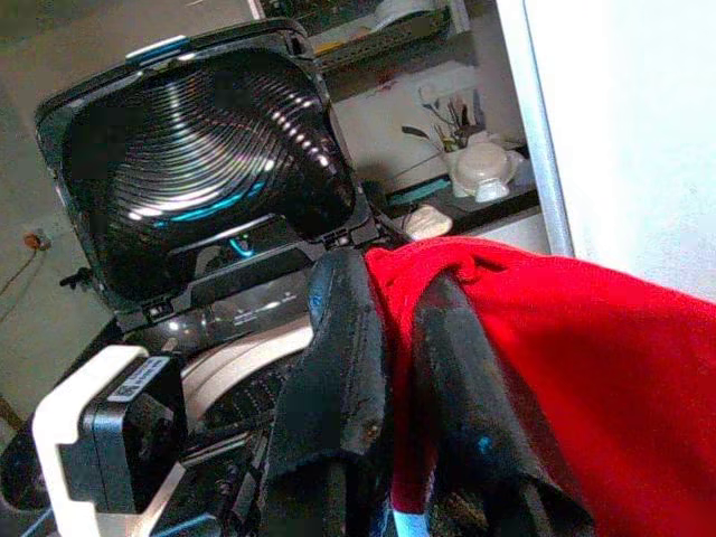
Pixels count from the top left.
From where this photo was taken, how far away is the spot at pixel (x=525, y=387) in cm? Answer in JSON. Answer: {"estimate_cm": 6.4}
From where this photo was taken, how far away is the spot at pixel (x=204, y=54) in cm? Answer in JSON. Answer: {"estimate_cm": 61.6}
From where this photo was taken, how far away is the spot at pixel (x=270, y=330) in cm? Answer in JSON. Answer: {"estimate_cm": 71.7}
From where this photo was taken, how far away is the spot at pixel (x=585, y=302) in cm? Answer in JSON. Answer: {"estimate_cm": 8.0}
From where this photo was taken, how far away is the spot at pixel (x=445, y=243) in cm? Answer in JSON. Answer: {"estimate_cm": 8.9}
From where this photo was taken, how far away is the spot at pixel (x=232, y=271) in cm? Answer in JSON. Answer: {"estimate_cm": 70.8}
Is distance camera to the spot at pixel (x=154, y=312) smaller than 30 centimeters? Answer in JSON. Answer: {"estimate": false}
